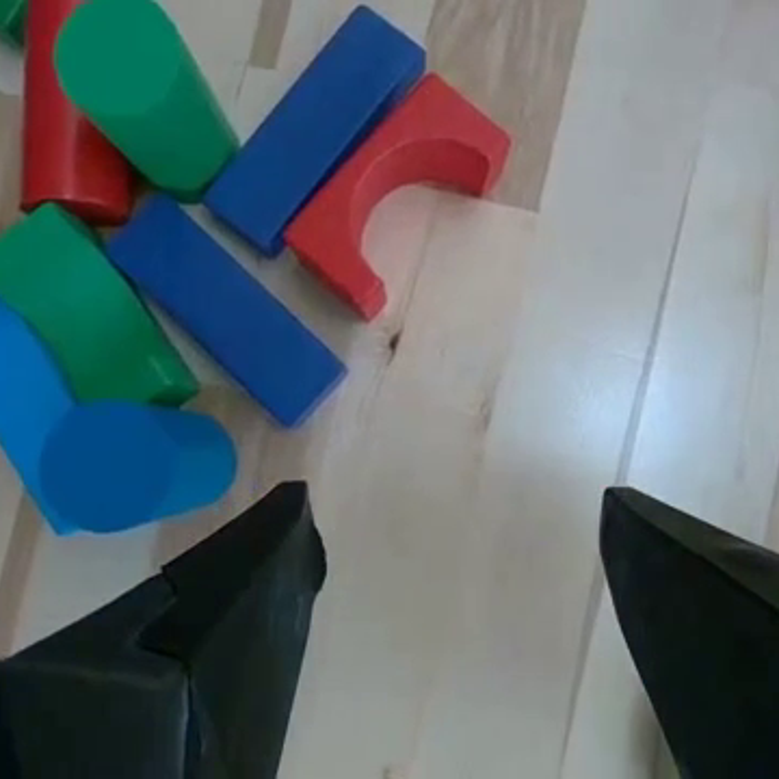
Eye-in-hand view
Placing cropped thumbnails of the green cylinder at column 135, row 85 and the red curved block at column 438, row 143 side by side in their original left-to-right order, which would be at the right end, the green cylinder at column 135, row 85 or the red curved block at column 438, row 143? The red curved block.
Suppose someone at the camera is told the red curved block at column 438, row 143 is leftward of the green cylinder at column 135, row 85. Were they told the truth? No.
